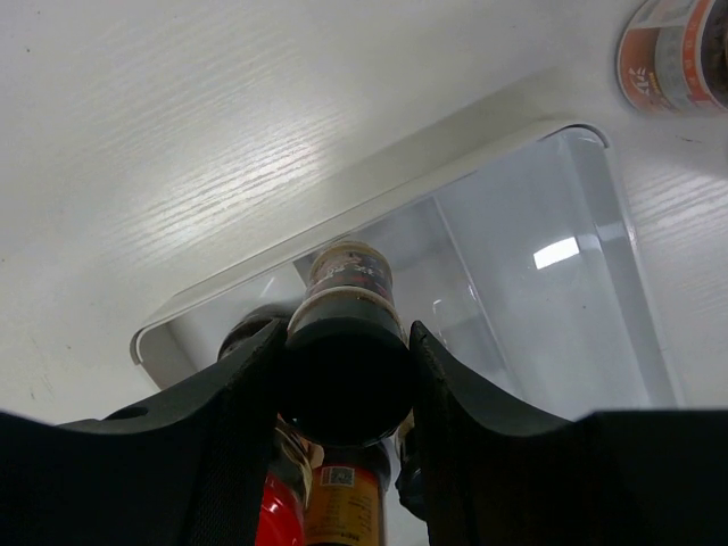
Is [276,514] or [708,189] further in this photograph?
[708,189]

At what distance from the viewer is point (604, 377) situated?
288mm

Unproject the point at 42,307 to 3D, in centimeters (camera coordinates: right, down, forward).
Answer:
(-20.3, 1.9, 27.9)

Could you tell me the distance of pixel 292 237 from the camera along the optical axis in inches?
10.34

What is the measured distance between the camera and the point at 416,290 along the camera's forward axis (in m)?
0.27

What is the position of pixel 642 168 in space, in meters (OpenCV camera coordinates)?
(0.156, -0.061, 0.247)

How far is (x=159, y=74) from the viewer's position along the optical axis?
0.23m

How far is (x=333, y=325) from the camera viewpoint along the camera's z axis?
11.9 centimetres

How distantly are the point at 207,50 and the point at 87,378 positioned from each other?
8.78 inches

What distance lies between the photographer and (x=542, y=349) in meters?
0.28

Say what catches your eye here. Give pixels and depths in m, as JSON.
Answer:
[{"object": "slim dark bottle", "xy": [348, 342], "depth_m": 0.119}]

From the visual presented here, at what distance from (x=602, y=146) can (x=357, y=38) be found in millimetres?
131

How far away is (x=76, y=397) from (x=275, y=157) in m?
0.22

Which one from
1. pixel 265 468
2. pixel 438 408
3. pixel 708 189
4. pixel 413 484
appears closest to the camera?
pixel 438 408

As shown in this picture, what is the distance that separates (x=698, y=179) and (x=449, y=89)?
151 mm

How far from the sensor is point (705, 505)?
3.0cm

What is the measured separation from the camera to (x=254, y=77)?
234 mm

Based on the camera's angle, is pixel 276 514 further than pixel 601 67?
No
